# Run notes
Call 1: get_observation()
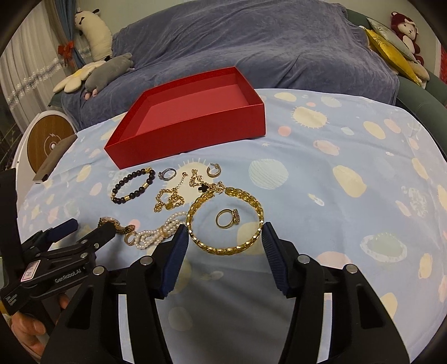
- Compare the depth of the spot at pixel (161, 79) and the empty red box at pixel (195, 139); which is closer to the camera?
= empty red box at pixel (195, 139)
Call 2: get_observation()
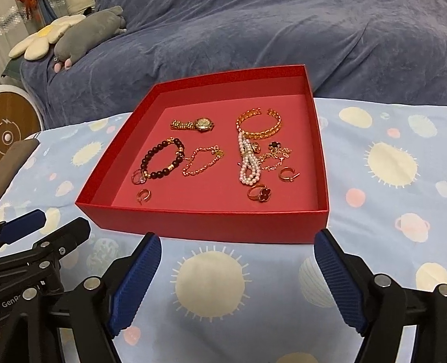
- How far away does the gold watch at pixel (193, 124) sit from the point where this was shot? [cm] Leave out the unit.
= 33.6
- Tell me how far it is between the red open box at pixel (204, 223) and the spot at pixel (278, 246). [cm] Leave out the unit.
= 6.6
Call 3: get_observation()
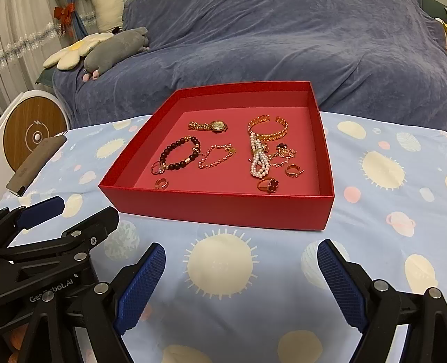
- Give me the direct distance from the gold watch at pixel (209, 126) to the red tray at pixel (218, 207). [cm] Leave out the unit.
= 18.5
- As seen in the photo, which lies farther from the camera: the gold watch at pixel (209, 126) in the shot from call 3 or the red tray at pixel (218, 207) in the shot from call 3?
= gold watch
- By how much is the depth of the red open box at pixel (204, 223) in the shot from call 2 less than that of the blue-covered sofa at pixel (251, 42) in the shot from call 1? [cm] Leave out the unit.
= 59.5
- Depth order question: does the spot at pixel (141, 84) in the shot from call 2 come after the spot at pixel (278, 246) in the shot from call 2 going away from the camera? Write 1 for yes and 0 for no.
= 1
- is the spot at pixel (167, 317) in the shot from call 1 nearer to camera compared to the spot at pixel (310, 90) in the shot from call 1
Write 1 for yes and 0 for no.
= 1
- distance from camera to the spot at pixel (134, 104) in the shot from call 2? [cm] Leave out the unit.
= 87.5
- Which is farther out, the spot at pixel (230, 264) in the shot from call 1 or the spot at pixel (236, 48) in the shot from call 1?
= spot at pixel (236, 48) in the shot from call 1
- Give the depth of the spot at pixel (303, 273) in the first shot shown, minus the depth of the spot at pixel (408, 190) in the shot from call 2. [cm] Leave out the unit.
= -13.1
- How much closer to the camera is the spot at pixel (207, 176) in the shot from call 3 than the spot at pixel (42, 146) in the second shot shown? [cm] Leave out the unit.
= 18.2
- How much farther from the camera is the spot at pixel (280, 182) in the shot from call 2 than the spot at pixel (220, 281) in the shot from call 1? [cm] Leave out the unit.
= 11.1
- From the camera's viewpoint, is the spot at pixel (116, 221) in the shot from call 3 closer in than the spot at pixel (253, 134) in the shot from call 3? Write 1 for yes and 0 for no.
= 1
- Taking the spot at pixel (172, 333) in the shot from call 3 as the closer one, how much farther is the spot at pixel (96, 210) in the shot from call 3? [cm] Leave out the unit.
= 11.6
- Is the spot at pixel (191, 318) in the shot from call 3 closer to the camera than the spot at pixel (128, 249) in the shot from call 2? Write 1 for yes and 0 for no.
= 1
